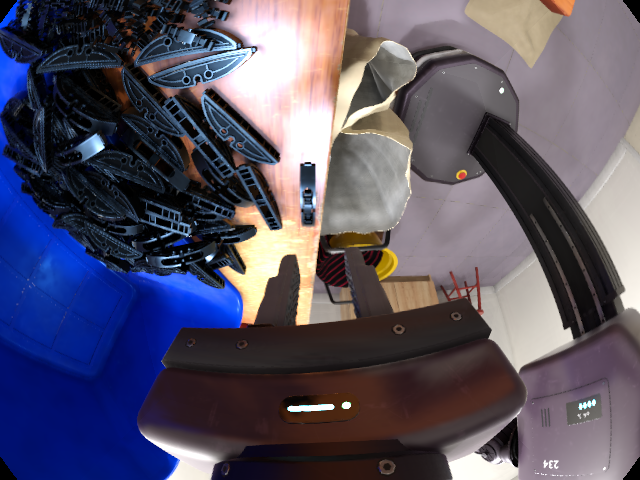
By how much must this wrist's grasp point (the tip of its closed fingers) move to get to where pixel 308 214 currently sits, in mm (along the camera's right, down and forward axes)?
(-14, -45, 98)

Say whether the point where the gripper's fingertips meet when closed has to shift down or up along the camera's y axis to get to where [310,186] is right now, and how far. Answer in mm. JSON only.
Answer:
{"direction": "up", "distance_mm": 70}

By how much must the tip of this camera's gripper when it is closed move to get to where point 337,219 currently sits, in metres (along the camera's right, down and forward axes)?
(0.036, -0.060, 0.335)

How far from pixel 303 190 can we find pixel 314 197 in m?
0.019

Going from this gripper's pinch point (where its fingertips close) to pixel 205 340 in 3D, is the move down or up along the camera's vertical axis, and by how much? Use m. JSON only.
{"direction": "down", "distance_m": 0.019}

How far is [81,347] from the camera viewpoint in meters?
0.298

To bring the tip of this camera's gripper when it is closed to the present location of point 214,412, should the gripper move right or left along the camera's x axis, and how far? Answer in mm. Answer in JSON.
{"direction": "left", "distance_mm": 28}

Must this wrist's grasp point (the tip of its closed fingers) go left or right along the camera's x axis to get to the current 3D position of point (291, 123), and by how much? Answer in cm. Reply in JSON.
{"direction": "left", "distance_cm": 2.7}

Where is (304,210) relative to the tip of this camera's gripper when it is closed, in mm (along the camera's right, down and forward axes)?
(-18, -49, 90)

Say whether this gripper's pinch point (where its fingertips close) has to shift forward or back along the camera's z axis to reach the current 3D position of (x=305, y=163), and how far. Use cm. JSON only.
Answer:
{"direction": "forward", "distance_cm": 6.0}

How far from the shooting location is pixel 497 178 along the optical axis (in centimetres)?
56.1

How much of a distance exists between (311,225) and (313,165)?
79 millimetres

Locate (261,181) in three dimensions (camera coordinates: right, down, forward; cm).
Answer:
(-6.1, -6.1, 23.2)

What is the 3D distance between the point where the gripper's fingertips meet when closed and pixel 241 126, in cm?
13.3

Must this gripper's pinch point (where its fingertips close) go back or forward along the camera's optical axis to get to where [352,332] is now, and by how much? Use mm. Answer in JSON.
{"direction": "back", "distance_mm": 95}

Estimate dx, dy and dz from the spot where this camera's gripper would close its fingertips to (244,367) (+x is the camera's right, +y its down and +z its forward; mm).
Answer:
(-23, 21, -104)

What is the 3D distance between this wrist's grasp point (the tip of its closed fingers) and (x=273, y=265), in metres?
0.236

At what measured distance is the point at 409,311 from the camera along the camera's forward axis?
7.3 cm

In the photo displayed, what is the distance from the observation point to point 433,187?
1.160 metres
